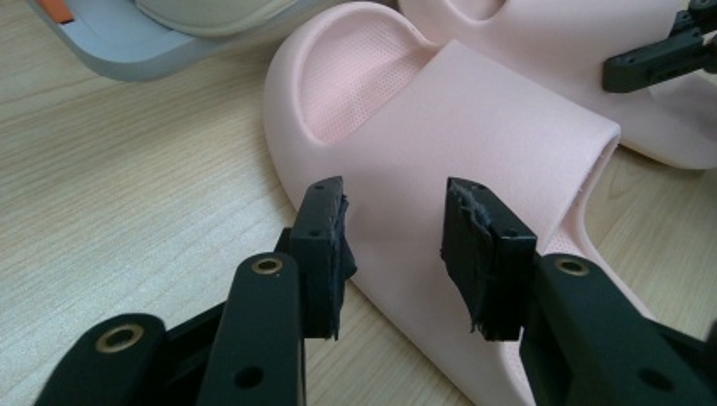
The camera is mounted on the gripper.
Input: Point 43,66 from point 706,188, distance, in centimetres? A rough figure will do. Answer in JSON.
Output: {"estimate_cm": 41}
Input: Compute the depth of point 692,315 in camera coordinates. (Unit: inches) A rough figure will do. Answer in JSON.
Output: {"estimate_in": 9}
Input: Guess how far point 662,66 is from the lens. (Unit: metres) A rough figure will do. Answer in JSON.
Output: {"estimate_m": 0.19}
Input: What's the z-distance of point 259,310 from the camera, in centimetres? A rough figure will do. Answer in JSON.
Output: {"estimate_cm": 6}
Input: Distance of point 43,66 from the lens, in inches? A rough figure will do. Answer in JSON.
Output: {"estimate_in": 6}
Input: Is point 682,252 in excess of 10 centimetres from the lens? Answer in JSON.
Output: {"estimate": true}
